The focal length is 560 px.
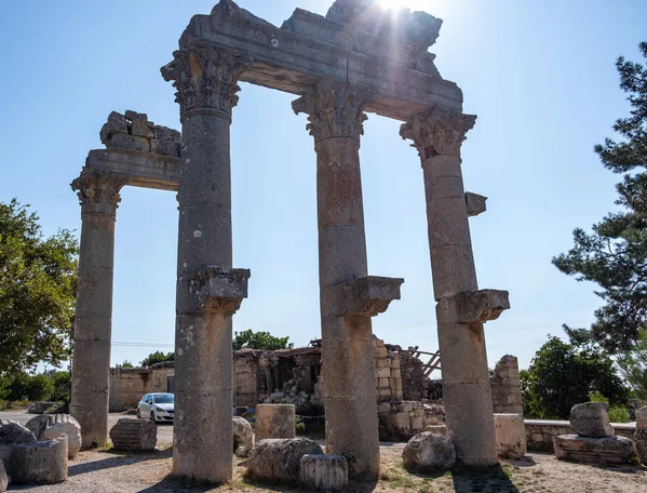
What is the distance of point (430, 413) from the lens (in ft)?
54.5

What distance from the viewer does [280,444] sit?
29.1 feet

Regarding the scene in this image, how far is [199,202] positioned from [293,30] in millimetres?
4289

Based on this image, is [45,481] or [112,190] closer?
[45,481]

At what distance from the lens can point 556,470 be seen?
32.5 ft

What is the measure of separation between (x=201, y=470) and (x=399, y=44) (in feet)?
31.1

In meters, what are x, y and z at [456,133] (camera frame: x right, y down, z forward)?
(2.95, -2.51, 12.38)

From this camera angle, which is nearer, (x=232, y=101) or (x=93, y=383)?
(x=232, y=101)

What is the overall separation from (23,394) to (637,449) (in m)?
51.1

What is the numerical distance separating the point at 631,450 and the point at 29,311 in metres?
16.0

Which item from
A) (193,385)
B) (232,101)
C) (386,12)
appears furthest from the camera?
(386,12)

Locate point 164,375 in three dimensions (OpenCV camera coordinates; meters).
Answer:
(-8.50, 6.91, 29.85)

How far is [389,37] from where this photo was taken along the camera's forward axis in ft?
40.3

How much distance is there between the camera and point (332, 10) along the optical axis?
1169 centimetres

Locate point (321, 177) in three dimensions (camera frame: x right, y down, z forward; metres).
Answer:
(-0.04, -1.34, 10.87)

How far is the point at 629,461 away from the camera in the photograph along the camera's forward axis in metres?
10.4

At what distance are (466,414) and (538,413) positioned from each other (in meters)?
15.1

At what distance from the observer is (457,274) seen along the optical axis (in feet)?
36.9

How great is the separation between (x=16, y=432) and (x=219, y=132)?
5.86 m

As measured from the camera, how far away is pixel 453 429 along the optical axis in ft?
35.0

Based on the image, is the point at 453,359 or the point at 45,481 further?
the point at 453,359

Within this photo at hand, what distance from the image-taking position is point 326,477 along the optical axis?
8070 millimetres

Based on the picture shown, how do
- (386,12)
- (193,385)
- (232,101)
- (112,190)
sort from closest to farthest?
1. (193,385)
2. (232,101)
3. (386,12)
4. (112,190)
